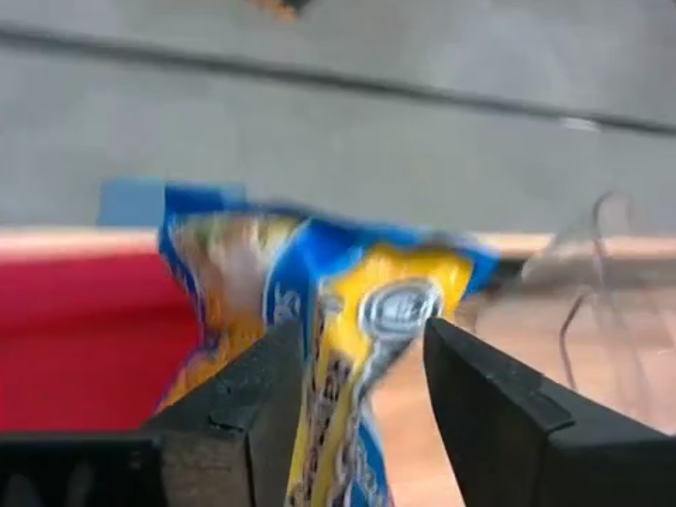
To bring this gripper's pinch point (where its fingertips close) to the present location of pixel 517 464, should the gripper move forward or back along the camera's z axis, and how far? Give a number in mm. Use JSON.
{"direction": "back", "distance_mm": 44}

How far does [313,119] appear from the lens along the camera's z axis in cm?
146.6

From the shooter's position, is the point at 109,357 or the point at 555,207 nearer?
the point at 109,357

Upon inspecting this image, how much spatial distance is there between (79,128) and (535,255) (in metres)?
1.25

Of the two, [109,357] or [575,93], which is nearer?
[109,357]

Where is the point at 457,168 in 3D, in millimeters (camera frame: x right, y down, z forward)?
(403, -289, 1565)

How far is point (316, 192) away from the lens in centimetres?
133.7

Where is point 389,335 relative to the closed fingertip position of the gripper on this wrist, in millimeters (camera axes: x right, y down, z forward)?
(7, 2, 16)

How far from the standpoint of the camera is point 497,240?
1.002 ft

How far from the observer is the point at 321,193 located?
134.0cm

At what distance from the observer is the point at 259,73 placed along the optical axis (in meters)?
1.49

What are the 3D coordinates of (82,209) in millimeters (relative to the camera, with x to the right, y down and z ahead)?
(-627, -109, 1094)

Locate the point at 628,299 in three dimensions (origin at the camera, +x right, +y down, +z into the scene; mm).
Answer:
(207, 33, 330)

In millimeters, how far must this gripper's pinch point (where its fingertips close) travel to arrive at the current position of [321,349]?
19

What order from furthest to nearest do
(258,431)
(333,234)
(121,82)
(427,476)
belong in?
(121,82) → (427,476) → (333,234) → (258,431)

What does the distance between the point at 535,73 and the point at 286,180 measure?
1.35 metres

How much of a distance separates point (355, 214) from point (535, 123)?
0.97m

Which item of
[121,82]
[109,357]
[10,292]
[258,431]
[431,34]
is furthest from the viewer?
[431,34]

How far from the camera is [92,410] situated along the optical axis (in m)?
0.19

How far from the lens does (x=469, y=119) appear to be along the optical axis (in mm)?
1715

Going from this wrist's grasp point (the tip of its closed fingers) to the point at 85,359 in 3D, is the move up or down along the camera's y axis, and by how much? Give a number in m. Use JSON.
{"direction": "down", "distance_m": 0.027}

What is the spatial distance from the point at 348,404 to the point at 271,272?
1.83 inches

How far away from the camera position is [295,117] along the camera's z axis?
1446mm

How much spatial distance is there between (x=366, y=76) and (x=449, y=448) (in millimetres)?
1694

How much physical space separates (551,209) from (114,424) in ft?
5.48

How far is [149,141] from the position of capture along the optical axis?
1.24 metres

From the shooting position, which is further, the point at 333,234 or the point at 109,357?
the point at 109,357
